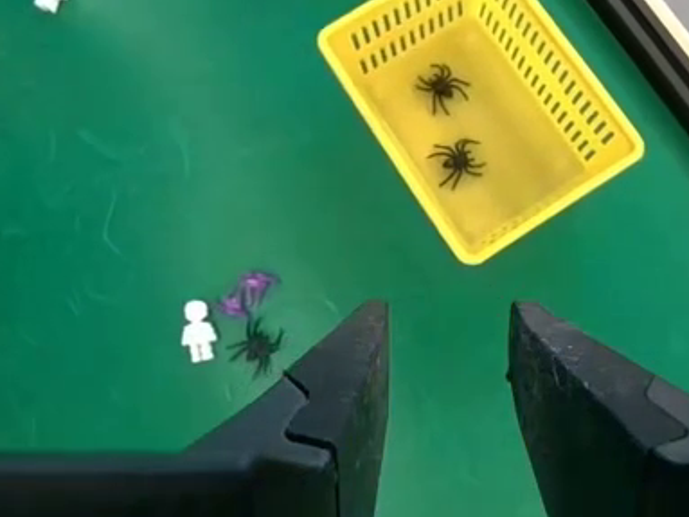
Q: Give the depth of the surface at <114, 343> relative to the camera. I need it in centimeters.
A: The surface at <114, 343> sits about 36.6 cm away.
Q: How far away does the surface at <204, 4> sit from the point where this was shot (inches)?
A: 15.4 in from the camera.
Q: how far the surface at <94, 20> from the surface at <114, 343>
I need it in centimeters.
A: Approximately 21.3 cm.
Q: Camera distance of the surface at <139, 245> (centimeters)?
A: 37.3 cm or so.
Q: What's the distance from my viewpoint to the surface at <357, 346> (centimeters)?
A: 8.5 cm or so.
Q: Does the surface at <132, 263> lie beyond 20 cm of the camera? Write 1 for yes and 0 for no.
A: 1
